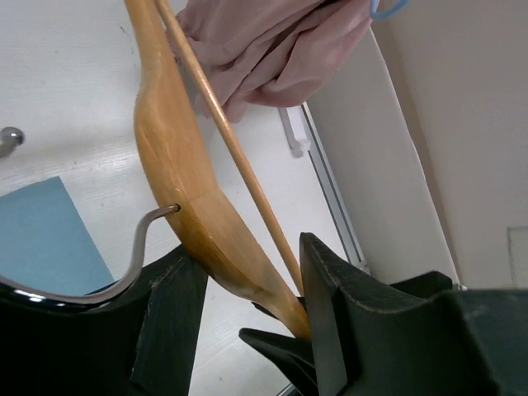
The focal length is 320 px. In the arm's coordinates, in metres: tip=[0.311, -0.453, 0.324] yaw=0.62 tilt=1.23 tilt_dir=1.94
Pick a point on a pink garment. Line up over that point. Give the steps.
Pink garment: pixel (270, 53)
Spot straight below the gripper: (121, 269)
Gap right in the image ≈ 0.069 m
Gap up in the image ≈ 0.193 m
Image right, in the arm's axes = (cos(yaw), sin(yaw)) = (cos(0.62), sin(0.62)) = (0.814, 0.581)
Image up, in the arm's axes = (-sin(yaw), cos(yaw)) = (-0.581, 0.814)
Move = gap right * image right + gap up * image up = 0.069 * (0.814, 0.581) + 0.193 * (-0.581, 0.814) = (-0.056, 0.197) m
New position = tip + move = (0.311, -0.453) + (-0.056, 0.197) = (0.255, -0.256) m
Length of the move = sqrt((-0.056)^2 + 0.197^2) = 0.205 m
Lined up before moving (within 0.02 m)? 0.205 >= 0.02, so no
